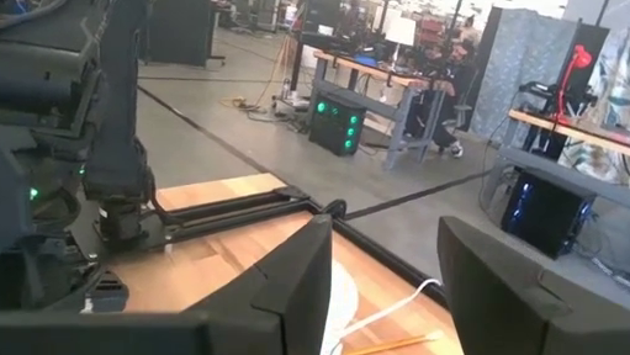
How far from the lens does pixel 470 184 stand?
11.992ft

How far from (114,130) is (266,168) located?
257.1 centimetres

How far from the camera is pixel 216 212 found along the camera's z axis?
0.77 meters

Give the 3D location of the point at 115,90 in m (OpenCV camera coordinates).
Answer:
(-0.253, -0.111, 0.523)

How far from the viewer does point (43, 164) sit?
0.29m

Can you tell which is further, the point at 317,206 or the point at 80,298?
the point at 317,206

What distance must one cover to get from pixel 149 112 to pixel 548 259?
11.643 ft

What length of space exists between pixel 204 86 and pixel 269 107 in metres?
0.98

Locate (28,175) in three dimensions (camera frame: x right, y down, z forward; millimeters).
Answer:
(-170, -1, 249)

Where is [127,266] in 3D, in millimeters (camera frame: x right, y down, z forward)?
(-273, 131, 607)

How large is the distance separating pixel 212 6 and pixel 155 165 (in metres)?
3.01

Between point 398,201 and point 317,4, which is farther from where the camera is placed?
point 317,4

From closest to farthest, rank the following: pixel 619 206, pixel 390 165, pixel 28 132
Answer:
pixel 28 132 → pixel 619 206 → pixel 390 165

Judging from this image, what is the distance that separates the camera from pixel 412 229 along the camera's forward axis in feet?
8.67

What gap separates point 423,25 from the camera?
3.72 meters

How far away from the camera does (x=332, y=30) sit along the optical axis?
13.338 ft

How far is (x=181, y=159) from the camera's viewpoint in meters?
2.98

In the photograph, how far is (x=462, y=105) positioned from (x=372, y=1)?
1402mm

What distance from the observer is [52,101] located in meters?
0.30

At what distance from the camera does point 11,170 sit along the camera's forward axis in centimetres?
24.0

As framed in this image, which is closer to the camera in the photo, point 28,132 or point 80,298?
point 28,132

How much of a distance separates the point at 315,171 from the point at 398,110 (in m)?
0.94

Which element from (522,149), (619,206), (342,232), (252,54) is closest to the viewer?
(342,232)
